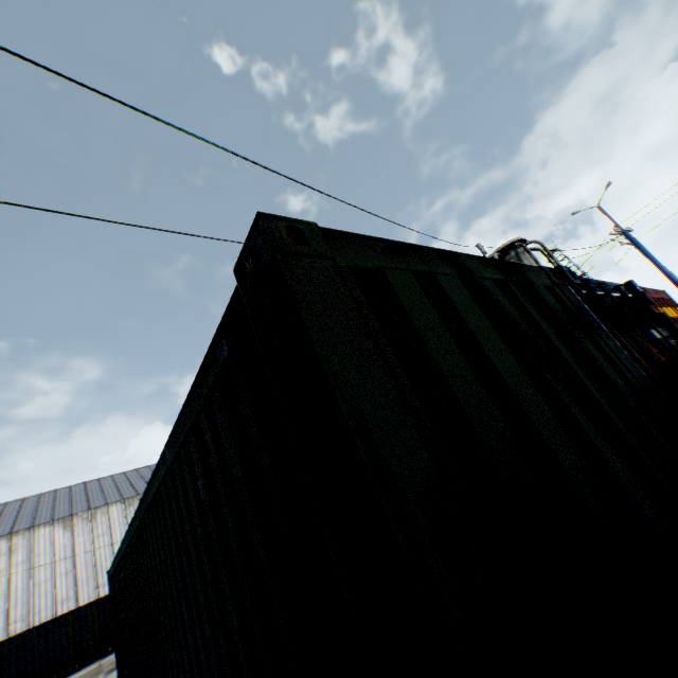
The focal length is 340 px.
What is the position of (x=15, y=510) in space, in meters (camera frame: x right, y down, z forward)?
(-35.14, 18.58, 36.81)

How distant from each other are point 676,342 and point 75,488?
2198 inches

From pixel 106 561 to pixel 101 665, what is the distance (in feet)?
62.9

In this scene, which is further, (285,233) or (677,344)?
(677,344)

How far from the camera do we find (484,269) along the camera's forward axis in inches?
77.8

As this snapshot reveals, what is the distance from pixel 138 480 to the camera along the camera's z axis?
42438 millimetres

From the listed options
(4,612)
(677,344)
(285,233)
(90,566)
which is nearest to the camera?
(285,233)

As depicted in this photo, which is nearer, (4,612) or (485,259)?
(485,259)

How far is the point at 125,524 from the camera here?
114ft

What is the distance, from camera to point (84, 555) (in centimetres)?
3173

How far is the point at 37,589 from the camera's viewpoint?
28953mm

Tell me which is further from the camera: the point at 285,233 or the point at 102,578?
the point at 102,578

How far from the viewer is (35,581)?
29266mm

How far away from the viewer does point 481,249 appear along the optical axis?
11266mm

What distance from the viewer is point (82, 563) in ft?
103

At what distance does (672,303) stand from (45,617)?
4408 cm

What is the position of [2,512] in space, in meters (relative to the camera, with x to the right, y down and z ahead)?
(-36.09, 18.59, 36.38)

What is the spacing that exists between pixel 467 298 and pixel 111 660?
82.3ft

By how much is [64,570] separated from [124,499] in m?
7.10

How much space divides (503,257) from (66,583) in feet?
139

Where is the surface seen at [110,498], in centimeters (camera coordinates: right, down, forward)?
(-2492, 1740, 3700)

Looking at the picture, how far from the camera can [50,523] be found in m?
32.4

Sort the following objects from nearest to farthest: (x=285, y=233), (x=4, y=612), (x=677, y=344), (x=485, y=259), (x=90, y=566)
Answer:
(x=285, y=233) < (x=485, y=259) < (x=677, y=344) < (x=4, y=612) < (x=90, y=566)
